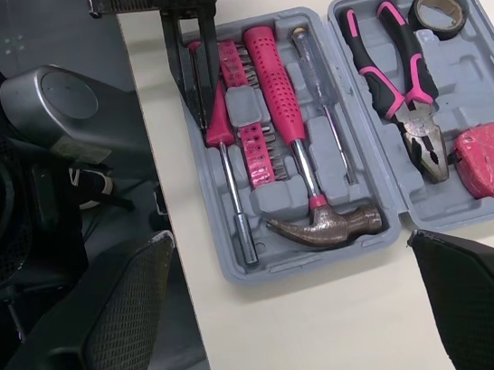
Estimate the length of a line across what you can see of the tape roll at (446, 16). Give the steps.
Physical size ≈ 4.3 cm
Opposite edges: (413, 4), (464, 23)
Size in the image = √((464 − 413)² + (23 − 4)²) = 54 px
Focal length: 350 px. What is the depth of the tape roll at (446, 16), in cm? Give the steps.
Distance from the camera = focal length × physical size / size in the image = 350 × 4.3 / 54 = 27.9 cm
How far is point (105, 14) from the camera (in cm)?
23.0
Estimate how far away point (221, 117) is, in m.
0.255
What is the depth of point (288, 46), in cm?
28.1
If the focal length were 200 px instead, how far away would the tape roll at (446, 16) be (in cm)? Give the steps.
Distance from the camera = focal length × physical size / size in the image = 200 × 4.3 / 54 = 15.9 cm
